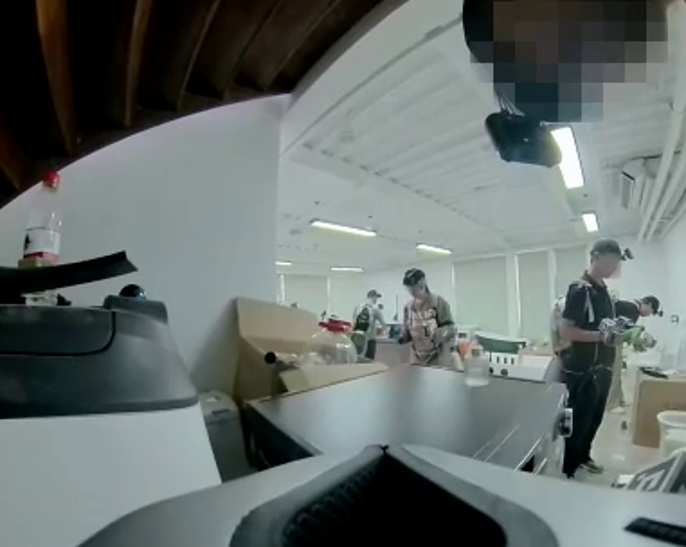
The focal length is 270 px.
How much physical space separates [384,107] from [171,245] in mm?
1758

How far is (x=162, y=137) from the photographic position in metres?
1.235

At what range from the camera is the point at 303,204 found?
392.1 cm

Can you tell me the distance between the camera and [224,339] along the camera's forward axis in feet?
4.620

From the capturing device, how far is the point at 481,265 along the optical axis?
5189 mm

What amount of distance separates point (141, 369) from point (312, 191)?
351.4cm

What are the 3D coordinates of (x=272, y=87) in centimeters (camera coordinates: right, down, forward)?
(-46.8, -119.1, 159.7)

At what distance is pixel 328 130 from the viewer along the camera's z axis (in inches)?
90.31

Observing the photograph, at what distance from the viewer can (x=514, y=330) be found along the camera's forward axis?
475.2cm

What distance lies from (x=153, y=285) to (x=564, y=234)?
575.7 centimetres

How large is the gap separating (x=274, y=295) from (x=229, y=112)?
3.699 feet

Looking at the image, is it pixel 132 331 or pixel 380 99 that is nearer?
pixel 132 331

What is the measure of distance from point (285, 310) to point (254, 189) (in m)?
0.747

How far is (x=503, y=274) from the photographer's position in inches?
192.40

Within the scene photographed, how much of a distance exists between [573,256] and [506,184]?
8.809 feet

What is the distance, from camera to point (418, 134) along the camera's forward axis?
2.298 meters

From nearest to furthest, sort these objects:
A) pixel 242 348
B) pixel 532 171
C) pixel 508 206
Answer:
1. pixel 242 348
2. pixel 532 171
3. pixel 508 206

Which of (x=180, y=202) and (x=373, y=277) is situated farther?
(x=373, y=277)

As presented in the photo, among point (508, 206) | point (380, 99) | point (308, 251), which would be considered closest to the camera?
point (380, 99)

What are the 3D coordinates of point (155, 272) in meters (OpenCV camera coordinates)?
(-0.905, -0.025, 1.215)

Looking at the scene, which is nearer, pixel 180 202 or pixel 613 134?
pixel 180 202

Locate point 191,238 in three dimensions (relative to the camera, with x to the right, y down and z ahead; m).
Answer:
(-0.775, -0.192, 1.344)

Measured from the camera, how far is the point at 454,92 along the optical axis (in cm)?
173.2
